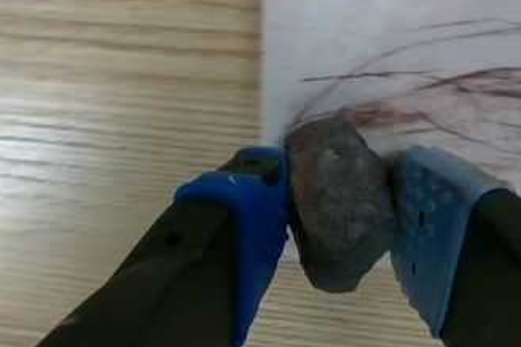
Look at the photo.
Quick one: is the small dark brown mineral under 40 mm wide?
yes

Give the depth of the small dark brown mineral relative to the camera. (in millimeters) No need to be exact.
118 mm

